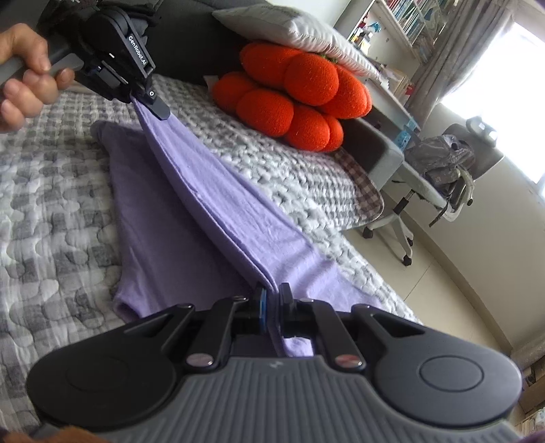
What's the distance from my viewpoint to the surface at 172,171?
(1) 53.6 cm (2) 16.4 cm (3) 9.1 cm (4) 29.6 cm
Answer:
2
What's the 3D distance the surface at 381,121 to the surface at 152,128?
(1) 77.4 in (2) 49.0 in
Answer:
1
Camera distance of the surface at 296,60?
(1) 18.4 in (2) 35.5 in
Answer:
1
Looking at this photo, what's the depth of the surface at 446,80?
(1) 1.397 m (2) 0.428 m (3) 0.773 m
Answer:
1
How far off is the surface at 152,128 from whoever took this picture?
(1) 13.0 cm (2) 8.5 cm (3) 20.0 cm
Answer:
3
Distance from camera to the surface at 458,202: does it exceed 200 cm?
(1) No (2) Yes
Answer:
1
